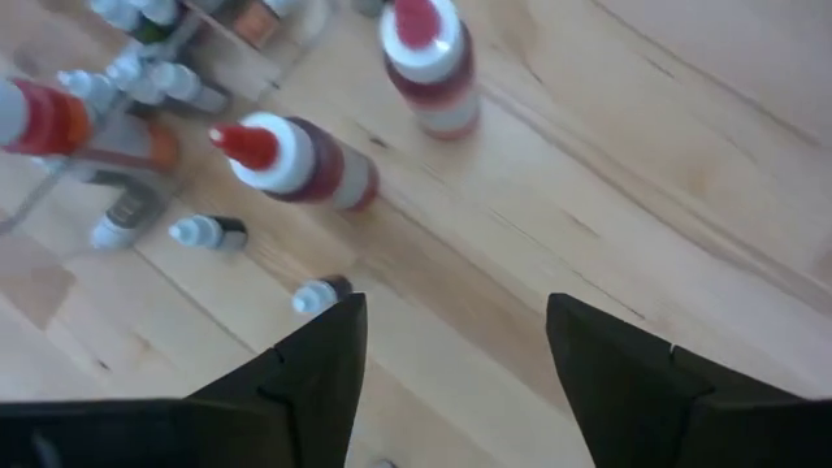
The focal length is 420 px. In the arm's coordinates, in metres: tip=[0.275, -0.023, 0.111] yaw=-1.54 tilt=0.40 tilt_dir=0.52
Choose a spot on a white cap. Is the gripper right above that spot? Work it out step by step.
White cap: at (13, 99)
Spot straight below the gripper: (481, 266)
Error right in the image ~ -0.189 m
Error up in the image ~ 0.074 m
Image right, in the arm's axes = (cos(yaw), sin(yaw)) = (cos(-1.54), sin(-1.54)) = (0.031, -1.000)
Image up, in the arm's axes = (-sin(yaw), cos(yaw)) = (1.000, 0.031)
Move = error right * image right + error up * image up = -0.189 * (0.031, -1.000) + 0.074 * (1.000, 0.031) = (0.068, 0.191) m
Goal = tip + move = (0.275, -0.023) + (0.068, 0.191) = (0.343, 0.168) m
Length of the move = sqrt(0.068**2 + 0.191**2) = 0.203 m
Lined up (within 0.02 m)? 0.203 >= 0.02, so no
